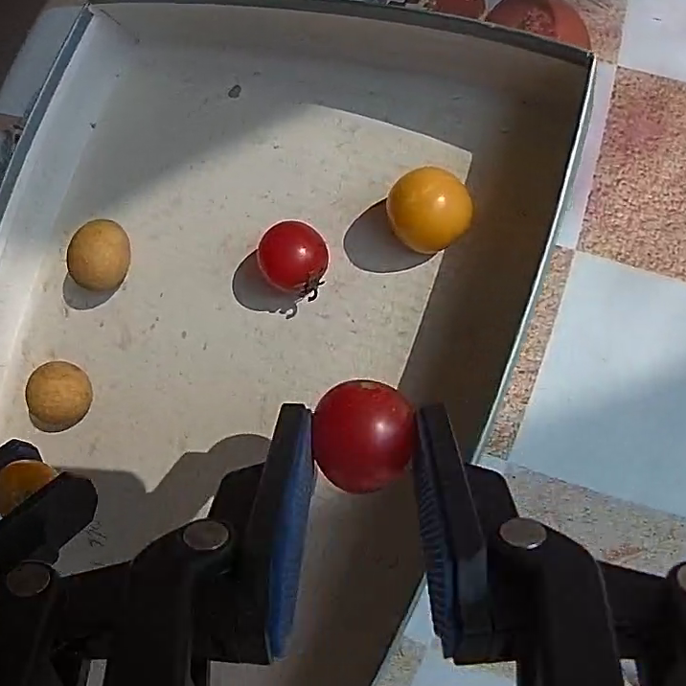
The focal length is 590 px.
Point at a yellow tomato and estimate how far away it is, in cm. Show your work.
Location: (429, 206)
Endpoints: (398, 238), (458, 179)
Apparent size = sqrt((458 - 398)^2 + (238 - 179)^2) = 84 px
True size ≈ 2.4 cm
Depth = focal length * true size / apparent size = 590 * 2.4 / 84 = 16.9 cm
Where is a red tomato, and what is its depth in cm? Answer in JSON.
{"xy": [365, 423], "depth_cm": 11.4}
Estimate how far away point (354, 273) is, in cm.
18.9
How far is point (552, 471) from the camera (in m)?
0.160
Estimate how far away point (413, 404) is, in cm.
17.5
